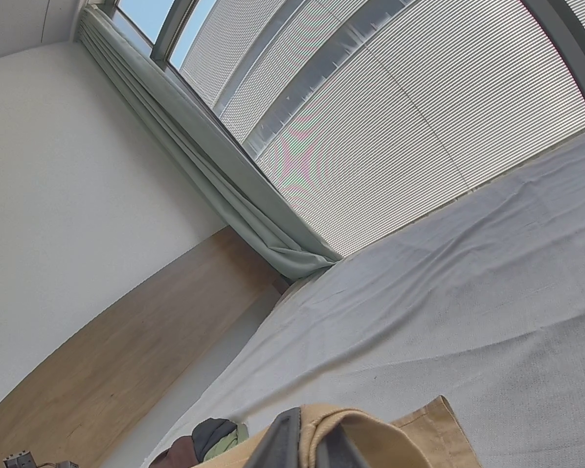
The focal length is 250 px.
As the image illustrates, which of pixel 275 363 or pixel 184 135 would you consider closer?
pixel 275 363

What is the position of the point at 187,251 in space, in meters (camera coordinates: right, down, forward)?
(-0.516, 0.074, 1.195)

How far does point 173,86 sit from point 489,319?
1.583 m

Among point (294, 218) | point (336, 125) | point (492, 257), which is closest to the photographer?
point (492, 257)

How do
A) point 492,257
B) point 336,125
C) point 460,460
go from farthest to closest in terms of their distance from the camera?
1. point 336,125
2. point 492,257
3. point 460,460

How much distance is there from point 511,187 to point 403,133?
454 mm

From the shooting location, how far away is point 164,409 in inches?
29.32

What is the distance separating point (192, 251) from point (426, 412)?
1.154 m

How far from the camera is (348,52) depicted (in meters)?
0.882

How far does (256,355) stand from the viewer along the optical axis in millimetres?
792

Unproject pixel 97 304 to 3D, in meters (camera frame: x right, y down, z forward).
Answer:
(-0.781, 0.248, 0.832)

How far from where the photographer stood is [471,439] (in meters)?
0.162

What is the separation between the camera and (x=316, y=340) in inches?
23.95

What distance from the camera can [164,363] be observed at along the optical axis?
832mm

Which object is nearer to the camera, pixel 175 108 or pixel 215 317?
pixel 215 317

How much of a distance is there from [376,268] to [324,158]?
0.547 meters

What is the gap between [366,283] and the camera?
2.376 feet

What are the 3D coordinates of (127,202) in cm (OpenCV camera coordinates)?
(-80.5, -17.8, 113.4)

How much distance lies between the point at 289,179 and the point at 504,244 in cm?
94.9

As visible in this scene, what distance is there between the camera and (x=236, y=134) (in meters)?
1.264

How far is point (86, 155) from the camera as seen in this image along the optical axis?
110.4 cm

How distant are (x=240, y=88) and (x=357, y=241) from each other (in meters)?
0.920

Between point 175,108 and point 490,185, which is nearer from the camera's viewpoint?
point 490,185
